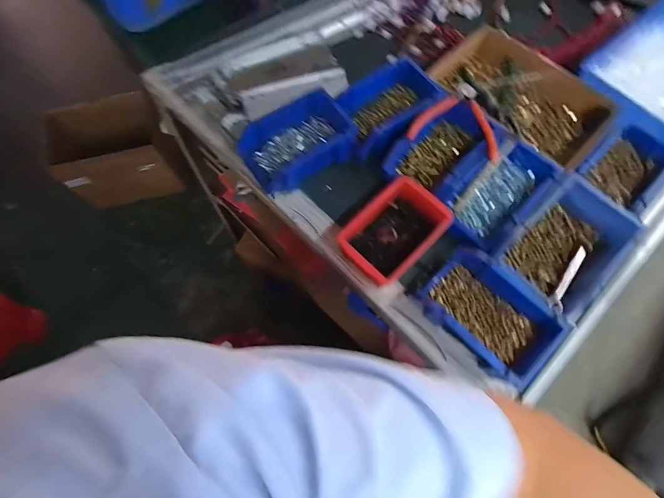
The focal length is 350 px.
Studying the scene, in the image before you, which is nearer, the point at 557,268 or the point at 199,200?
the point at 557,268

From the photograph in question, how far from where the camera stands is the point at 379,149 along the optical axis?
0.548 meters

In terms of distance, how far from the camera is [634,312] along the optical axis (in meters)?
0.521

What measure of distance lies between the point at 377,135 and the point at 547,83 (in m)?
0.322

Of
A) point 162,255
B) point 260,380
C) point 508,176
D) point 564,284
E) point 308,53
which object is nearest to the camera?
point 260,380

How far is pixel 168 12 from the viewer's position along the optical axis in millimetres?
782

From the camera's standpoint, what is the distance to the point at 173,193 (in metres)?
1.375

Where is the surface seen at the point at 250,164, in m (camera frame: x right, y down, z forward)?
(-0.131, -0.136, 0.560)

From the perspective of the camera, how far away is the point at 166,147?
1182 millimetres

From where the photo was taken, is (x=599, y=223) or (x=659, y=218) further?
(x=659, y=218)

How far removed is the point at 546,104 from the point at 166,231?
1.297 metres

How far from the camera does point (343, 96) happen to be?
550 millimetres

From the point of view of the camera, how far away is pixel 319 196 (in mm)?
608

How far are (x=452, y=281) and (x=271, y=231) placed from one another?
624 millimetres

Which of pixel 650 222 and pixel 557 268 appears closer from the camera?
pixel 557 268

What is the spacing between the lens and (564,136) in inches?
22.89

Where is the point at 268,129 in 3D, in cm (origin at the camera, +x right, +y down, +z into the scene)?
(-9.8, -18.5, 54.2)

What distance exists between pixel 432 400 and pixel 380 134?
1.429 feet

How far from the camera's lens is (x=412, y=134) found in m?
0.506

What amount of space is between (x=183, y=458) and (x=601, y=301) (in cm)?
61.4

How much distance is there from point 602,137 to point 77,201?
1.501 metres

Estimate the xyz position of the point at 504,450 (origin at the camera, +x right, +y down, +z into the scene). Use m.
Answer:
(0.092, 0.107, 0.186)

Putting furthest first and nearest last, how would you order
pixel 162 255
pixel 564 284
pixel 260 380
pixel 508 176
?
1. pixel 162 255
2. pixel 508 176
3. pixel 564 284
4. pixel 260 380
